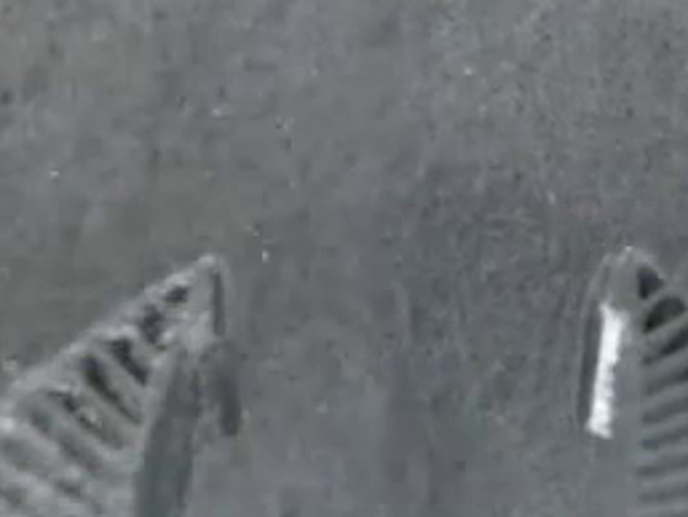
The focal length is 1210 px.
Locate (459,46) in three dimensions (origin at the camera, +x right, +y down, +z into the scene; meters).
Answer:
(0.014, -0.026, 0.151)

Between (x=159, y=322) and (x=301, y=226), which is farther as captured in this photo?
(x=301, y=226)

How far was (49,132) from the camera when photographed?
15.5cm

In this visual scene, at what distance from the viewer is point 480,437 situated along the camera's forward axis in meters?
0.152

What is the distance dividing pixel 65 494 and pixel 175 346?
2.0cm

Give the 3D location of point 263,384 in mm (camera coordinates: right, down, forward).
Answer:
(-10, 16, 154)

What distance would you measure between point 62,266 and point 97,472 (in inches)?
2.51

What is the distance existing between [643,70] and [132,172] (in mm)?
65

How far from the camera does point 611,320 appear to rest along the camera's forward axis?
12.2cm

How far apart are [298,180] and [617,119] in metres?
0.040

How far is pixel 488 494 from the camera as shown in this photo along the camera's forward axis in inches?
6.01

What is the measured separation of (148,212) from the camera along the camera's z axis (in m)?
0.154

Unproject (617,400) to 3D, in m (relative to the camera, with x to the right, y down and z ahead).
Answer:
(0.025, 0.013, 0.113)

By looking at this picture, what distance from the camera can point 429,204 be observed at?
0.152m

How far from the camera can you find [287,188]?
0.153 m

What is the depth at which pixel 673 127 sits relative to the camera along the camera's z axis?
5.87 inches

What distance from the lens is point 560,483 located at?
0.498 ft

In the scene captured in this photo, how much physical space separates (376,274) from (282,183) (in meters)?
0.016
